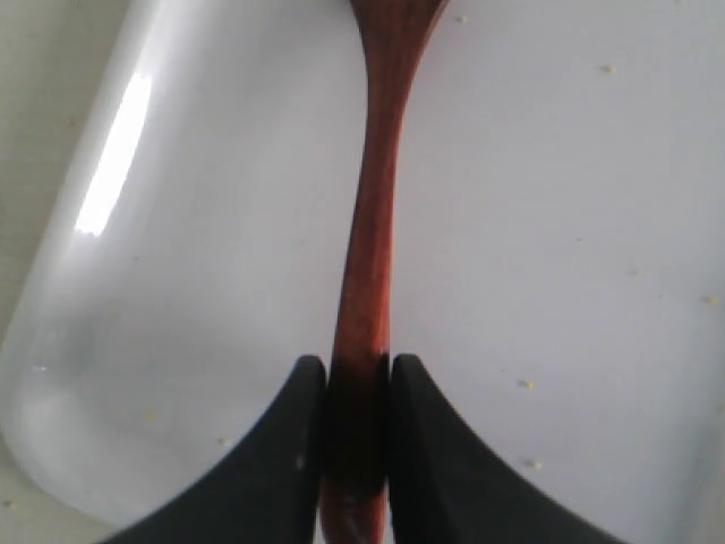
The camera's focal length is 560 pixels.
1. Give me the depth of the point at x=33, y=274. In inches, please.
It's 5.9 inches away.
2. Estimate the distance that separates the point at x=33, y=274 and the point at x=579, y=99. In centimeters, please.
It's about 15.3 centimeters.
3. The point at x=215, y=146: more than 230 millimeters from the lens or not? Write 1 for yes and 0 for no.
0
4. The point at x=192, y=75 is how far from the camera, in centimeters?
About 15.2 centimeters from the camera.
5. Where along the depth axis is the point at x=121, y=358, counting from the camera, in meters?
The camera is 0.149 meters from the point at x=121, y=358.
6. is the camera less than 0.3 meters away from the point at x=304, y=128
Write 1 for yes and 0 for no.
1
